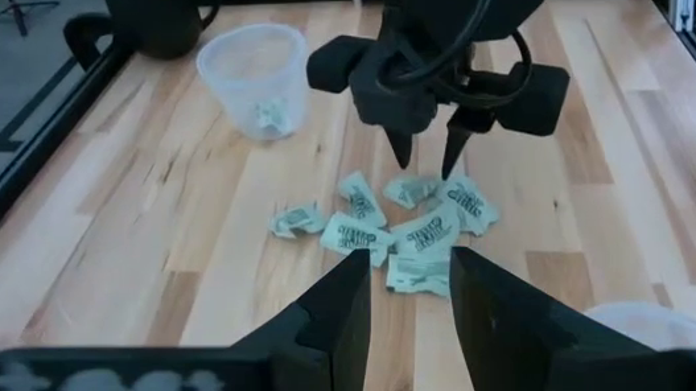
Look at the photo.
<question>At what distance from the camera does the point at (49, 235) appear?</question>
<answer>0.409 metres</answer>
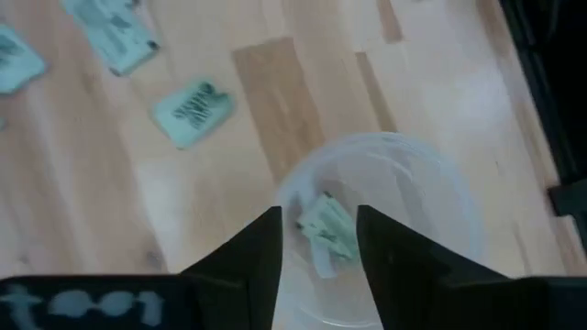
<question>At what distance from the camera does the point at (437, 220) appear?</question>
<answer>0.232 metres</answer>
